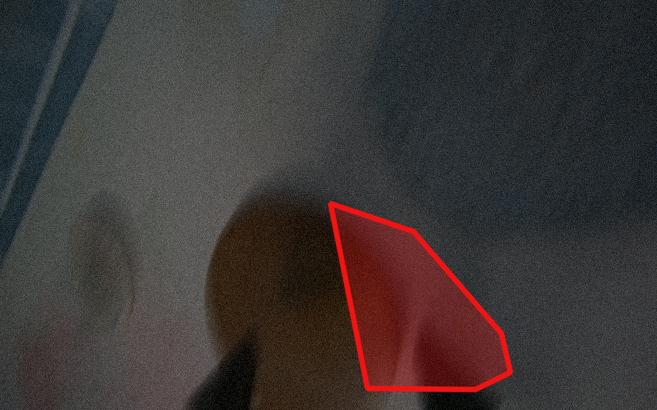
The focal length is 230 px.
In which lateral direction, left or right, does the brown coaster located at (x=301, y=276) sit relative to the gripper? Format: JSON {"estimate": "left"}
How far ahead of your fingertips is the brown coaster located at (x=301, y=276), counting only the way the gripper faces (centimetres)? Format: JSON {"estimate_cm": 2}
